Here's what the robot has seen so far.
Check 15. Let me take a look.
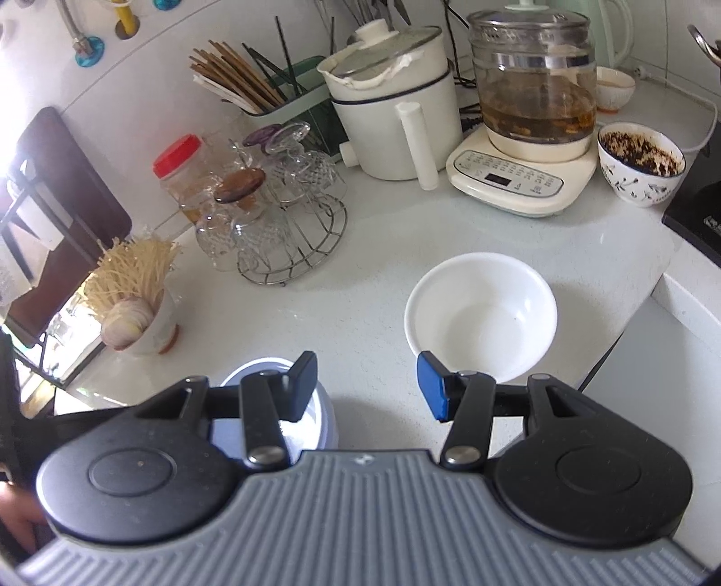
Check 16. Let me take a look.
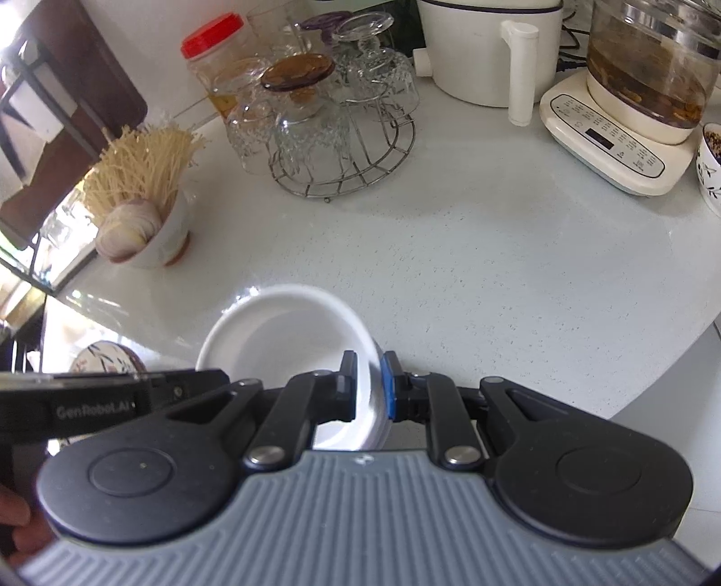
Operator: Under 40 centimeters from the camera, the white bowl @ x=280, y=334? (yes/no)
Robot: yes
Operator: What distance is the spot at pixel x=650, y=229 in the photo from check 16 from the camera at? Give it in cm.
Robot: 23.2 centimeters
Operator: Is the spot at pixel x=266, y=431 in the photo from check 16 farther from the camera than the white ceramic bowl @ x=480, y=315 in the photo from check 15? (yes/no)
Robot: no
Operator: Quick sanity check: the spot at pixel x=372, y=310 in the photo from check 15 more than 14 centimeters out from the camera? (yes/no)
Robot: yes
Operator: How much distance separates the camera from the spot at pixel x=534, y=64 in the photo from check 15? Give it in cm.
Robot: 26.8 centimeters
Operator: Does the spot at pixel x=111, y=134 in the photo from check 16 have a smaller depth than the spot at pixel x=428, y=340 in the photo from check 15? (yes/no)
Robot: no
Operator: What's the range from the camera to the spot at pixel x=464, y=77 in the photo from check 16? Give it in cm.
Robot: 32.2 centimeters
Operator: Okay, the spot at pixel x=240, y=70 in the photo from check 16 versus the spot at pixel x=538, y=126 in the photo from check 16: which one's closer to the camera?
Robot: the spot at pixel x=240, y=70 in the photo from check 16
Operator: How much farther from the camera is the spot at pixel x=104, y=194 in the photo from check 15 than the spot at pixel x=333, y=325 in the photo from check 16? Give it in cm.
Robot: 24.5 centimeters
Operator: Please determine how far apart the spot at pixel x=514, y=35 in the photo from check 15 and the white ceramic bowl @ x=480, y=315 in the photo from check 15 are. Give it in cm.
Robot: 29.4 centimeters
